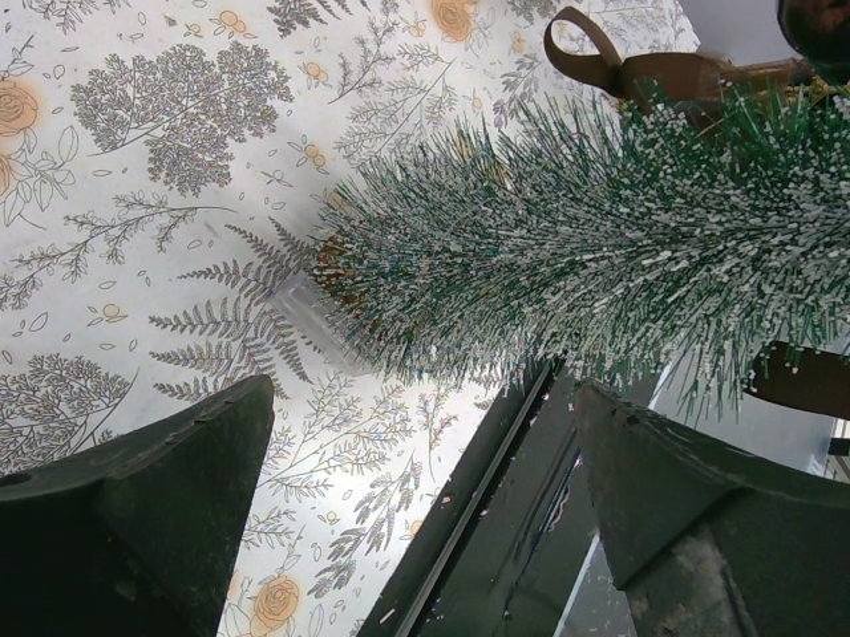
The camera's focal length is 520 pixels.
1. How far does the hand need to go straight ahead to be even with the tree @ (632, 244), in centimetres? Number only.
4.3
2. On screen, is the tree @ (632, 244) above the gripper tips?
yes
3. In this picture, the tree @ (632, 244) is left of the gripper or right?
right
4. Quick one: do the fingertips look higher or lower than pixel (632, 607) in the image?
higher
